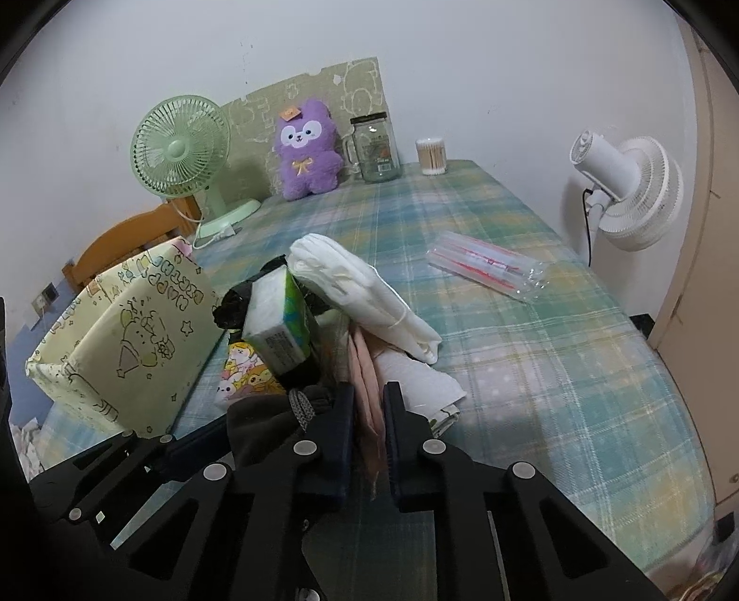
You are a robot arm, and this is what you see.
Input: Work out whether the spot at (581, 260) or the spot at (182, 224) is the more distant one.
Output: spot at (182, 224)
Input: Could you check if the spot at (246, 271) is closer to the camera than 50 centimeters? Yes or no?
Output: Yes.
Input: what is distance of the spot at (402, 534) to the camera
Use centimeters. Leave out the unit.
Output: 9.7
